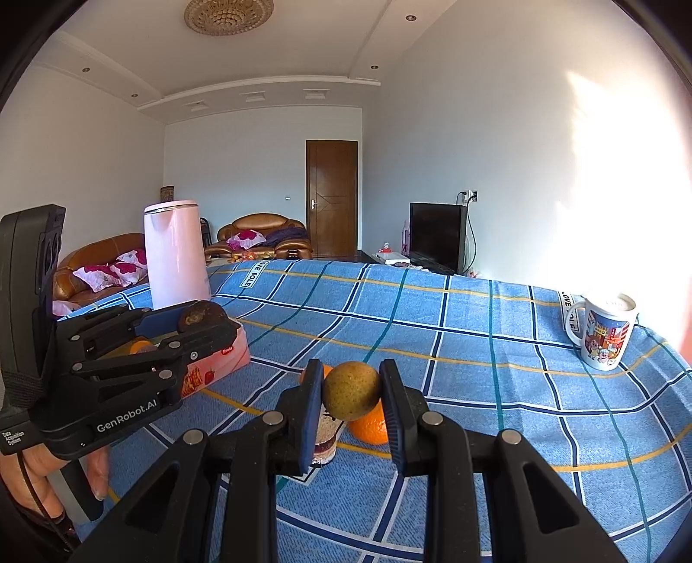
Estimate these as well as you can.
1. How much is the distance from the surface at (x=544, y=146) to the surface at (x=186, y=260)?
About 148.4 cm
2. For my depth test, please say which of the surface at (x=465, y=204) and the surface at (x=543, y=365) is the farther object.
The surface at (x=465, y=204)
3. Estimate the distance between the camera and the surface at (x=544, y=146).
About 86.6 cm
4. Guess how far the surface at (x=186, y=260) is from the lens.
About 44.0 cm
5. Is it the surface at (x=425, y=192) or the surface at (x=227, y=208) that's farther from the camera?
The surface at (x=227, y=208)
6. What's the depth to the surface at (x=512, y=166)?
About 113.2 cm
